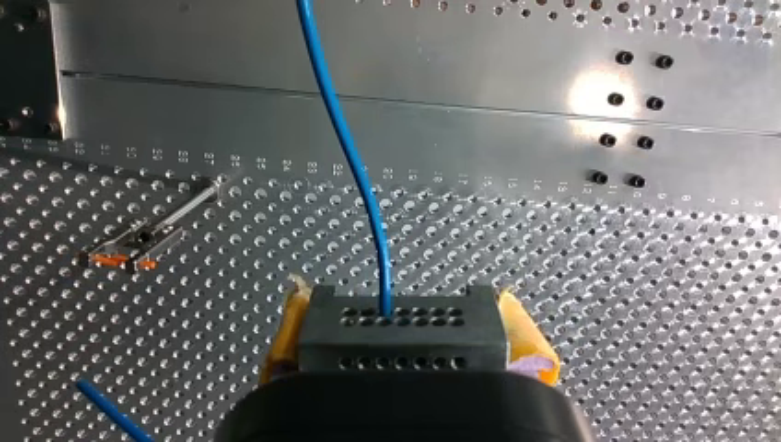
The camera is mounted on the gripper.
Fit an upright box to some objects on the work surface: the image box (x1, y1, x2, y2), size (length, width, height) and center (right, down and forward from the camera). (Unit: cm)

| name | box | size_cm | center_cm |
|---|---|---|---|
| metal clamp | [77, 180, 219, 274] | [3.8, 1.7, 16.0] | [-14.5, -0.2, 36.5] |

